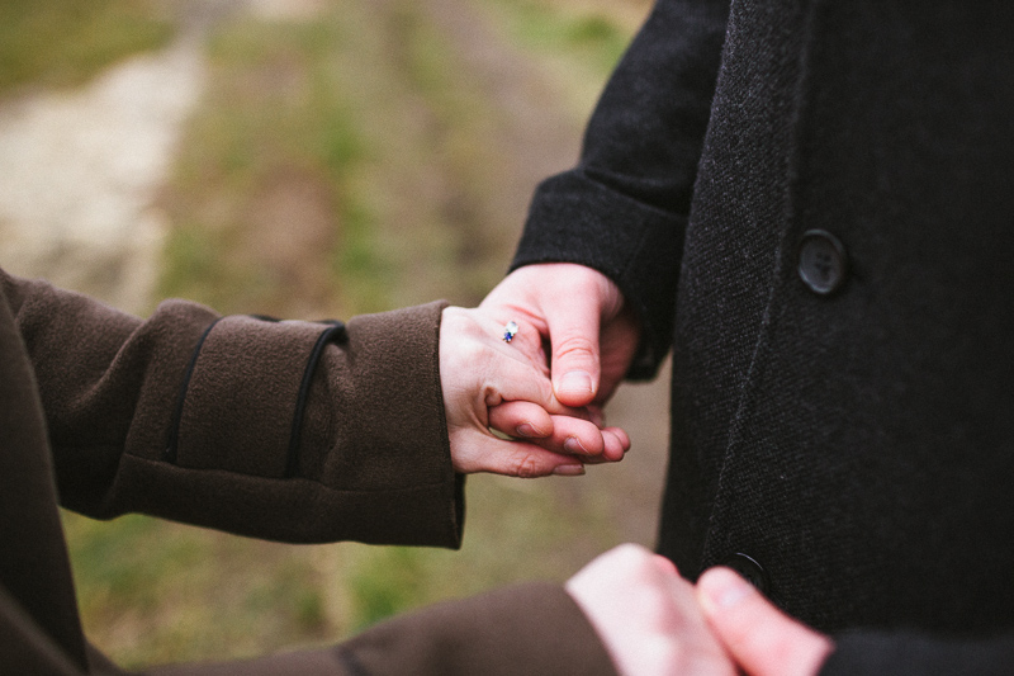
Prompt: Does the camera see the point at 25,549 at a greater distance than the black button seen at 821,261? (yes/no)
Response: no

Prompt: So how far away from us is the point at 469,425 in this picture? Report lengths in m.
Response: 0.526 m

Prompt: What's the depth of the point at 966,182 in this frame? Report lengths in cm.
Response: 35.3 cm

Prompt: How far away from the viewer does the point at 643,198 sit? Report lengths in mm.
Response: 570 mm

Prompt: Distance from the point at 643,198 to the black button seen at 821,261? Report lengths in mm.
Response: 192 mm

